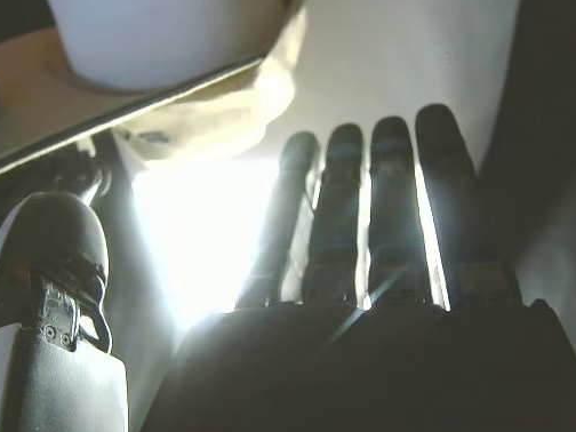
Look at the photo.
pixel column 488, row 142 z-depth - 52.2 centimeters
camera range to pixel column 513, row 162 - 52.5 centimeters
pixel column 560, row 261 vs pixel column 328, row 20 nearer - Pixel column 328, row 20
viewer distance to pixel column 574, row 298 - 52.7 centimeters
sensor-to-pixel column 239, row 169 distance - 60.2 centimeters
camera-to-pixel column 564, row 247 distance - 52.4 centimeters
